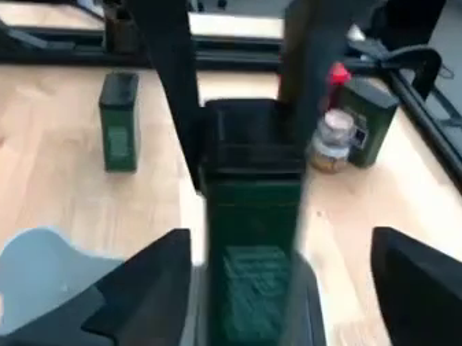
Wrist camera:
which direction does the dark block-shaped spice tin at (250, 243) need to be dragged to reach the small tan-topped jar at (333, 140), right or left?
right
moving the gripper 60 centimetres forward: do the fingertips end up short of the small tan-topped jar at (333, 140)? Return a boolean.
false
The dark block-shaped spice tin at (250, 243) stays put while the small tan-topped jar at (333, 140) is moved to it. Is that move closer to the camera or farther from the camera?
closer
